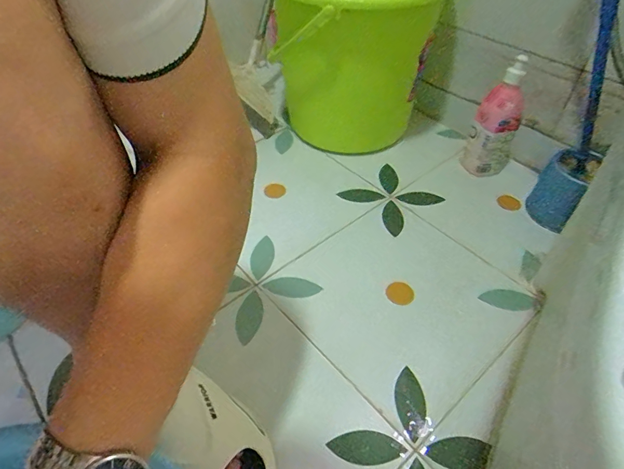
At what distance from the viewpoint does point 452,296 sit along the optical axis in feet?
1.986

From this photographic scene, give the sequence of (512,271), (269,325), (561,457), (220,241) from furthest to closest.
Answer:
(512,271)
(269,325)
(561,457)
(220,241)

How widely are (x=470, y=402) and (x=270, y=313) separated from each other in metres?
0.278

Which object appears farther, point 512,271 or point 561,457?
point 512,271

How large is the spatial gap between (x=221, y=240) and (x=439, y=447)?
14.35 inches

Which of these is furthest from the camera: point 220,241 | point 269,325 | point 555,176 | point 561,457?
point 555,176

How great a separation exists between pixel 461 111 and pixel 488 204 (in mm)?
205

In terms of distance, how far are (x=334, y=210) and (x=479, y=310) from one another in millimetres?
285

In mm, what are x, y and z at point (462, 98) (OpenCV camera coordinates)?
(295, -266, 808)

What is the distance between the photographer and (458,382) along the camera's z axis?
1.689 ft

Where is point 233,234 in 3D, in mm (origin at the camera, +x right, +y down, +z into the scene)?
(-52, 0, 274)

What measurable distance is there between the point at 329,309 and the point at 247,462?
0.752 ft

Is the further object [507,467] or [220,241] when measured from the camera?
[507,467]

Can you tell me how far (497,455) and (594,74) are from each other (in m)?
0.573

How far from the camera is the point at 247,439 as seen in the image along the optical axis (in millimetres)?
433

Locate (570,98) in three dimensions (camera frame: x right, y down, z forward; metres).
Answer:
(0.441, -0.232, 0.701)

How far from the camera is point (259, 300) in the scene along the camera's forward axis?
0.595m

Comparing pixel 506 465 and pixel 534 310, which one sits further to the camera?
pixel 534 310

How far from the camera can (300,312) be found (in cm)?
58.7

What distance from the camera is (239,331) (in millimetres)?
553

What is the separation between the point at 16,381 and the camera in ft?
1.733

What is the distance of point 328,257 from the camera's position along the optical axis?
2.172 ft

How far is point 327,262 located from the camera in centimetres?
65.4
